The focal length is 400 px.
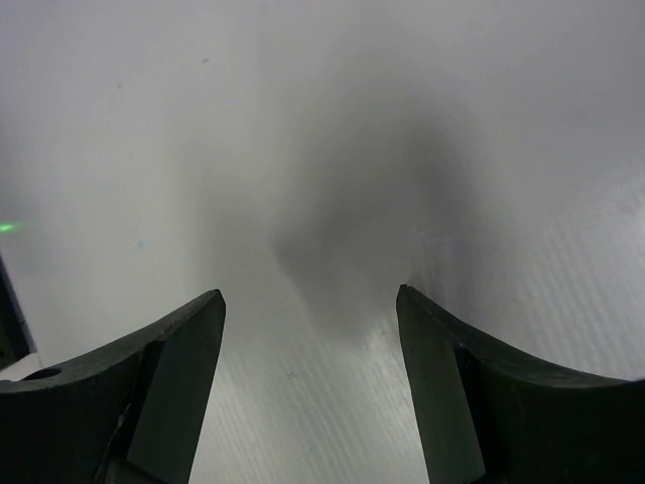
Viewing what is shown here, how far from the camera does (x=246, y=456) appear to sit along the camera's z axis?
196mm

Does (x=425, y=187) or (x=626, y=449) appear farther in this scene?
(x=425, y=187)

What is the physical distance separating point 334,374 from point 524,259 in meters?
0.09

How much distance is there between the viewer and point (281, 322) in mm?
175

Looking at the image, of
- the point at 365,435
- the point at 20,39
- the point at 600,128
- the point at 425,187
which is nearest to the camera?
the point at 600,128

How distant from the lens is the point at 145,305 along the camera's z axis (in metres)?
0.21

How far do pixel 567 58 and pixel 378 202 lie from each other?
0.07m

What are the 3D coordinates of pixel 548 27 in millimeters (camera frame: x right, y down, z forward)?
(67, -65, 118)

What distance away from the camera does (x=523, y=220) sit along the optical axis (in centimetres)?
12.8

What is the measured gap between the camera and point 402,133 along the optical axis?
141mm

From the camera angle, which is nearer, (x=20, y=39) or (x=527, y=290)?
(x=527, y=290)

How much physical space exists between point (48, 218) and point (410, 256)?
0.739ft

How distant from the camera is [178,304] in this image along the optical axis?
0.20 metres

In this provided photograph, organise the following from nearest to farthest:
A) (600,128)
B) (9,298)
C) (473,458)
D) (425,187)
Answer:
1. (473,458)
2. (600,128)
3. (425,187)
4. (9,298)

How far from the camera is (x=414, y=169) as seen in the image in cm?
14.1

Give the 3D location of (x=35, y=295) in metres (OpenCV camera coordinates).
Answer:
(-0.192, 0.034, 0.262)

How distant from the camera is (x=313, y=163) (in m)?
0.16

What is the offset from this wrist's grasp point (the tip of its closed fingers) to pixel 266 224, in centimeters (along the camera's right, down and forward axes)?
(-2.0, -2.8, 2.3)

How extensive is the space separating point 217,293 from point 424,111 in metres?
0.10

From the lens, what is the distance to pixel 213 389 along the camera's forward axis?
20.0cm

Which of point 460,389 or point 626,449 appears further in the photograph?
point 460,389

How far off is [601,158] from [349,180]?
81 millimetres

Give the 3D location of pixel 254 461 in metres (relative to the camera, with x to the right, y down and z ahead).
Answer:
(-0.034, 0.106, 0.194)

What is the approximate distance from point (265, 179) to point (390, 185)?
0.180ft

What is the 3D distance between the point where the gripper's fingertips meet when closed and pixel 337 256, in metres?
0.02

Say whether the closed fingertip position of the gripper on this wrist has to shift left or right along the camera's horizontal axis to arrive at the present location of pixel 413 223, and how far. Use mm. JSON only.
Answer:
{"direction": "right", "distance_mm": 37}

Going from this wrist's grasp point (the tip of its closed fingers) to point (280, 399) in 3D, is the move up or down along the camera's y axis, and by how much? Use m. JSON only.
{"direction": "down", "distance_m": 0.052}
